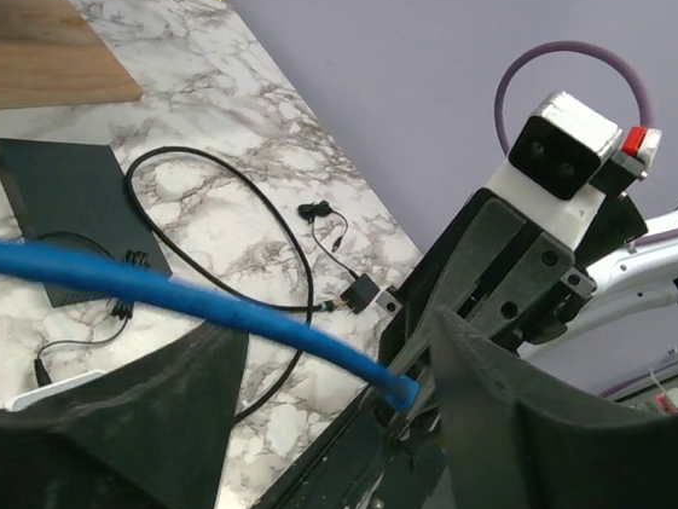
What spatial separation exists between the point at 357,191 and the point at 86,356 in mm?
542

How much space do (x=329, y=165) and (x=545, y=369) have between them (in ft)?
1.754

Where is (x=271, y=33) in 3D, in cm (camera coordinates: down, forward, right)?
(-43.2, 93.1, -13.2)

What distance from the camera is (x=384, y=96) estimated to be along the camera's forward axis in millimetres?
852

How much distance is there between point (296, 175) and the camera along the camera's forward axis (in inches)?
29.09

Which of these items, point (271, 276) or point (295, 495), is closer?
point (295, 495)

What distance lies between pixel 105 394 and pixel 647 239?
446 millimetres

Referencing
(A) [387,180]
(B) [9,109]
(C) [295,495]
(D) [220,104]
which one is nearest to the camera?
(C) [295,495]

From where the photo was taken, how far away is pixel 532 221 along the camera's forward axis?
238mm

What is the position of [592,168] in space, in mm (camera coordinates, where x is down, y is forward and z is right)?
(-41, 221, 122)

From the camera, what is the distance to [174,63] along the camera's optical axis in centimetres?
69.8

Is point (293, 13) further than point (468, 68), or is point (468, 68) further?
point (293, 13)

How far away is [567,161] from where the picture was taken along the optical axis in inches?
8.95

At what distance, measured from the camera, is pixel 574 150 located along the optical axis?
22.1 cm

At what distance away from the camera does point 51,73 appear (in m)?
0.518

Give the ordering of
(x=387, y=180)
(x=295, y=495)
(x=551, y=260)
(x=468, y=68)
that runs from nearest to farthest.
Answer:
1. (x=551, y=260)
2. (x=295, y=495)
3. (x=468, y=68)
4. (x=387, y=180)

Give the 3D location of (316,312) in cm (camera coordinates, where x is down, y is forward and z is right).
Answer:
(7.2, 59.1, -2.8)

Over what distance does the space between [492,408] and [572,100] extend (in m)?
0.205

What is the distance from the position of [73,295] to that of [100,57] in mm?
341

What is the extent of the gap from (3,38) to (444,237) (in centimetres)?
51.8

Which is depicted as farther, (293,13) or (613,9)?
(293,13)

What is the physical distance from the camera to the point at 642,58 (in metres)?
0.650

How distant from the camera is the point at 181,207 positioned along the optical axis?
548 millimetres
